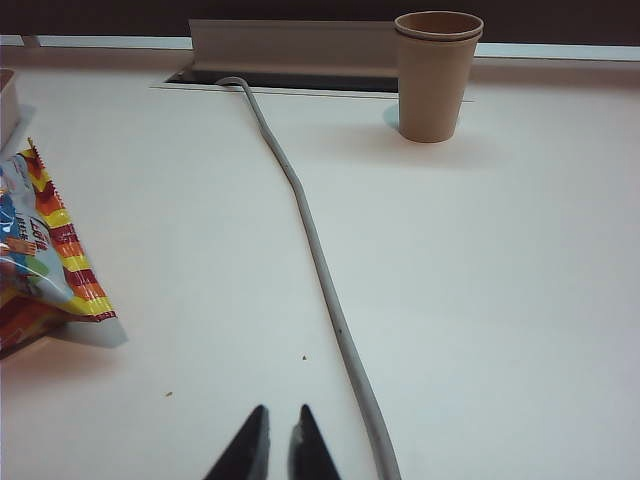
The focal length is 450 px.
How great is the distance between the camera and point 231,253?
31.6cm

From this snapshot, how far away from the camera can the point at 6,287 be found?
22.7cm

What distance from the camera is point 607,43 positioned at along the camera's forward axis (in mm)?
576

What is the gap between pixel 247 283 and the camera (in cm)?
29.2

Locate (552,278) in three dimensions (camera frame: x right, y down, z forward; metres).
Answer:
(0.141, 0.025, 0.285)

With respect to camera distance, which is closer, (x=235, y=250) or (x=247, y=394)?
(x=247, y=394)

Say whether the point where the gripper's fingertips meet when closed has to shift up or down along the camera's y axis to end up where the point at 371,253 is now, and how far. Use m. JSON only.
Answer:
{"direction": "up", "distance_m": 0.027}

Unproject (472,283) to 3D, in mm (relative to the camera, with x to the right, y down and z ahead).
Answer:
(92, 28, 284)

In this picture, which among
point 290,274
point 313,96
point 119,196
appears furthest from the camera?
point 313,96

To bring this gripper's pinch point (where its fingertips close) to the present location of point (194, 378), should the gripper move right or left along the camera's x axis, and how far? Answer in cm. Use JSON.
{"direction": "left", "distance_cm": 5.9}

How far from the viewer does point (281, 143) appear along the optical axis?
1.467 ft

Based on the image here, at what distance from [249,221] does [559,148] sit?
28.9cm

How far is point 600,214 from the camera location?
0.34 meters

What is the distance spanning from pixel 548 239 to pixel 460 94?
16.7cm

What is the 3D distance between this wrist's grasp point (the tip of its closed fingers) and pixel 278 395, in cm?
13.9

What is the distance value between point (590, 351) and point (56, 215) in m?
0.31

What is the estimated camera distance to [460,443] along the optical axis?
0.20 meters

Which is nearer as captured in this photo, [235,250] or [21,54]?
[235,250]

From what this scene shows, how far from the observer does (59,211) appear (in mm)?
273

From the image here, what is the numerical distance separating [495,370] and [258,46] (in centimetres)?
54.4

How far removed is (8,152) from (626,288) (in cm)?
53.9

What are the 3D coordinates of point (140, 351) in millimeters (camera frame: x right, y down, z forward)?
(-102, 62, 252)

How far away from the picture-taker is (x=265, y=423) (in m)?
0.22

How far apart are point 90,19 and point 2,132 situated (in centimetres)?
34.0

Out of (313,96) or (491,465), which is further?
(313,96)

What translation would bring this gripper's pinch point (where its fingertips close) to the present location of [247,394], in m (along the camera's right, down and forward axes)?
(-0.030, 0.041, 0.133)

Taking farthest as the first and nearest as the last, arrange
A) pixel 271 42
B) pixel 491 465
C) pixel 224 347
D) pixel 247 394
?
pixel 271 42, pixel 224 347, pixel 247 394, pixel 491 465
